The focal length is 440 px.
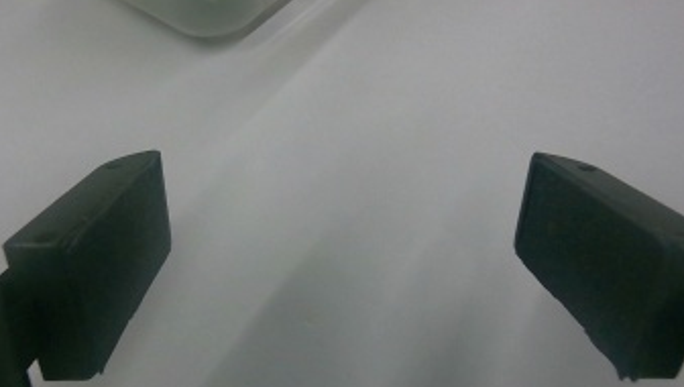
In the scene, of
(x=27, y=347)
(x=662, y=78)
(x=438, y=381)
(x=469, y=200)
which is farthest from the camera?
(x=662, y=78)

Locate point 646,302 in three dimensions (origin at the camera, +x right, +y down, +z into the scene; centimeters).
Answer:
(4.7, 1.7, 7.0)

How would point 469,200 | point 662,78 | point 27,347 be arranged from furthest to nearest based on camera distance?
1. point 662,78
2. point 469,200
3. point 27,347

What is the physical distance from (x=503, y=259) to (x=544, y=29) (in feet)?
0.35

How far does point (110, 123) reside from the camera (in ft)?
0.54

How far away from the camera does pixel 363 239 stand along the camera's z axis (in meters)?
0.14

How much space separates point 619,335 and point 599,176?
0.03m

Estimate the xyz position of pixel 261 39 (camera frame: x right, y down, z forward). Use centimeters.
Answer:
(-3.5, -6.6, 18.6)

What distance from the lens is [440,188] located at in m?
0.14

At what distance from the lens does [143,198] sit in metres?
0.09

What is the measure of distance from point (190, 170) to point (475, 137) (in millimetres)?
99

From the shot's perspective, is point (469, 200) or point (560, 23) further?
point (560, 23)

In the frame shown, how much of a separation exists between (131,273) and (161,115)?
0.325 ft

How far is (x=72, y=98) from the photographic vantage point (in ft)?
0.57

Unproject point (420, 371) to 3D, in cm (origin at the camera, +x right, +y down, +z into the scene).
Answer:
(2.0, 4.6, 11.4)

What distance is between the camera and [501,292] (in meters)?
0.12

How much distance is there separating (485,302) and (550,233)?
1.59 inches

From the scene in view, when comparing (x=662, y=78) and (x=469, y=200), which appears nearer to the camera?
(x=469, y=200)

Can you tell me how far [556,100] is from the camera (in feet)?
0.53

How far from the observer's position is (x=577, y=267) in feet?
0.28

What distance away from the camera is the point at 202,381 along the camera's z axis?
114 mm

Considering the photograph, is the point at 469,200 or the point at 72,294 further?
the point at 469,200

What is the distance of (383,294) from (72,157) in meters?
0.12
